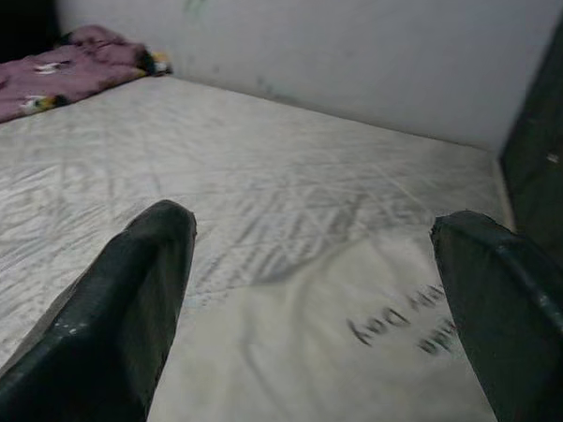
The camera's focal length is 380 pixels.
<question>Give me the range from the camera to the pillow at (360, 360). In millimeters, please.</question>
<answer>323</answer>
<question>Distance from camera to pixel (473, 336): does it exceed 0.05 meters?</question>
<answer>yes</answer>
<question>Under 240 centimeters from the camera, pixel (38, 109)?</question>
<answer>yes</answer>
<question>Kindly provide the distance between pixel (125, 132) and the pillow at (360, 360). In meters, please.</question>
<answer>0.929</answer>
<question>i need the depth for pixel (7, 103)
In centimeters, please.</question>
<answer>106.9</answer>
